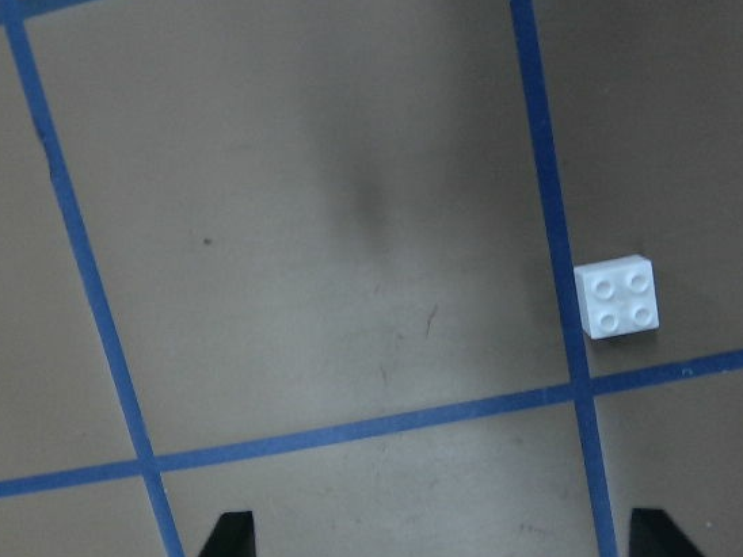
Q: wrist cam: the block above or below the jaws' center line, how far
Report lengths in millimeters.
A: About 45 millimeters up.
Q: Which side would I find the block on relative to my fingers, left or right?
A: right
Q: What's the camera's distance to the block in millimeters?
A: Looks like 296 millimeters.
